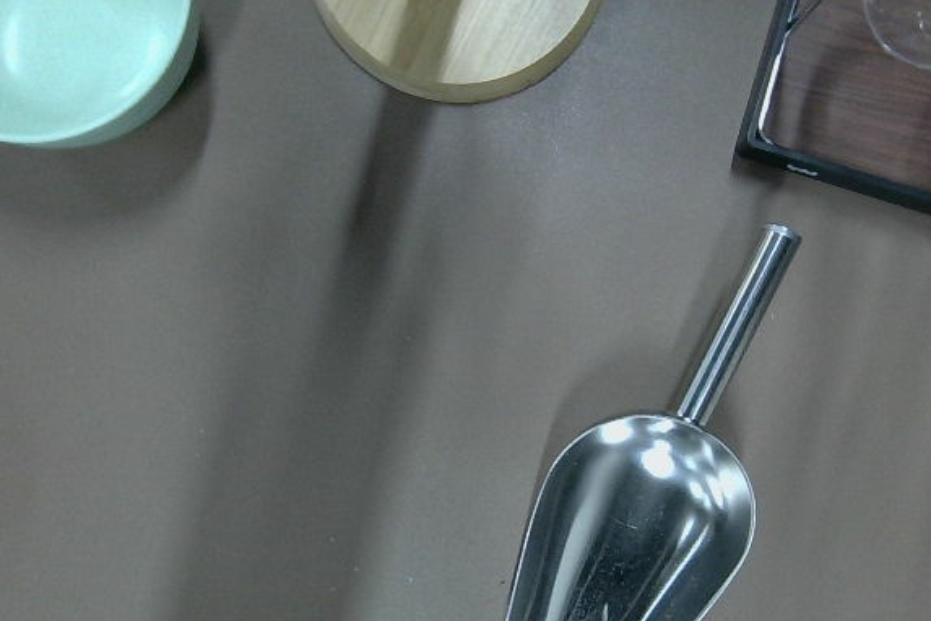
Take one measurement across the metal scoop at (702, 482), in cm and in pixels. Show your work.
Real span ≈ 7.9 cm
Edge pixels: (615, 418), (756, 522)
Span in the image = sqrt((756 - 615)^2 + (522 - 418)^2) = 175 px
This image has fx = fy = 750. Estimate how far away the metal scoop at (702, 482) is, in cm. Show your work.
Distance from the camera = focal length * real span / span in the image = 750 * 7.9 / 175 = 33.9 cm
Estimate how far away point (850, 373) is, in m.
0.382
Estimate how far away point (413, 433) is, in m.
0.373
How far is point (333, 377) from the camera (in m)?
0.371
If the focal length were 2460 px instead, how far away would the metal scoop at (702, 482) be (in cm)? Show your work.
Distance from the camera = focal length * real span / span in the image = 2460 * 7.9 / 175 = 111.1 cm
